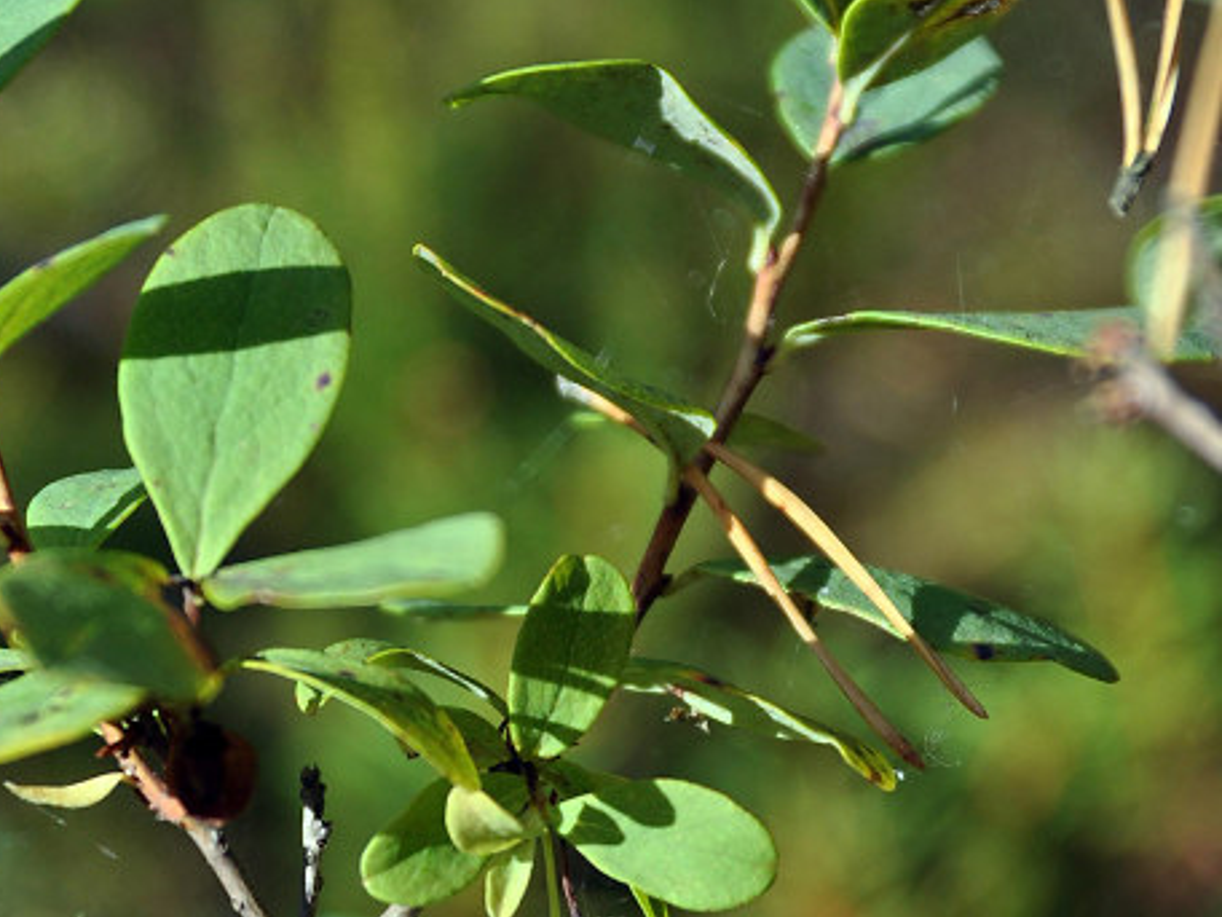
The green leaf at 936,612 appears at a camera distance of 0.167 metres.
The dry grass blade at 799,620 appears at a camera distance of 0.169 metres.
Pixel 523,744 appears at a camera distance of 0.157 metres.
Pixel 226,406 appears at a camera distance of 0.153 metres.
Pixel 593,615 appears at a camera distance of 0.155 metres.
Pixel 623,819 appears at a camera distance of 0.158 metres.
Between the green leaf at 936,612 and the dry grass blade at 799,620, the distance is 0.008 metres.
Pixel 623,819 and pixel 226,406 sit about 0.030 metres from each other.
